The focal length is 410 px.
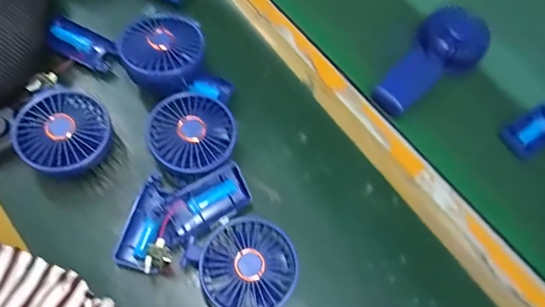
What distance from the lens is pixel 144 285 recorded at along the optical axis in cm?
38.2

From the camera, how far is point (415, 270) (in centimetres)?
41.8

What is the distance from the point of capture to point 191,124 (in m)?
0.40

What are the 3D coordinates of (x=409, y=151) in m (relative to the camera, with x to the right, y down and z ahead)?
(0.155, -0.002, 0.469)

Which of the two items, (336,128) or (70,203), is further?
(336,128)

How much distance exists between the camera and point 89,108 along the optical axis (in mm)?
405

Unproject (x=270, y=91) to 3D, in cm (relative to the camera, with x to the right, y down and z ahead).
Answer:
(-0.3, -7.2, 47.8)

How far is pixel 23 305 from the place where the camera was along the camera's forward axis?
0.907 ft

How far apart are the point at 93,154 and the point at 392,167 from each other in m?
0.31

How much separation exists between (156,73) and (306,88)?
0.593 ft

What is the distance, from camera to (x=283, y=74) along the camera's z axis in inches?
19.51

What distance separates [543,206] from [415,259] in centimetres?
20.5

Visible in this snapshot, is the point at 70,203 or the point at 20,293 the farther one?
the point at 70,203

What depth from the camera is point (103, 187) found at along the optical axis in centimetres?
41.6

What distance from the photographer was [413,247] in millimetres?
427

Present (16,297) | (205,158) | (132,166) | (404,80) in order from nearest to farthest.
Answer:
(16,297) → (205,158) → (132,166) → (404,80)

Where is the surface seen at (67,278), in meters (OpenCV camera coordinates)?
(-0.157, 0.096, 0.307)

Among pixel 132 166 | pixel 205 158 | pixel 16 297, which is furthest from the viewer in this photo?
pixel 132 166

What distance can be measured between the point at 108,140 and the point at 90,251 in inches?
4.38

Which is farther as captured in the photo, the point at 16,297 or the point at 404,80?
the point at 404,80

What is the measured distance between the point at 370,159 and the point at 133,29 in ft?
0.96

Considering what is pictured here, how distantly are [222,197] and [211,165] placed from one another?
3.3 centimetres

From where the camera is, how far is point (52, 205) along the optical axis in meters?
0.40
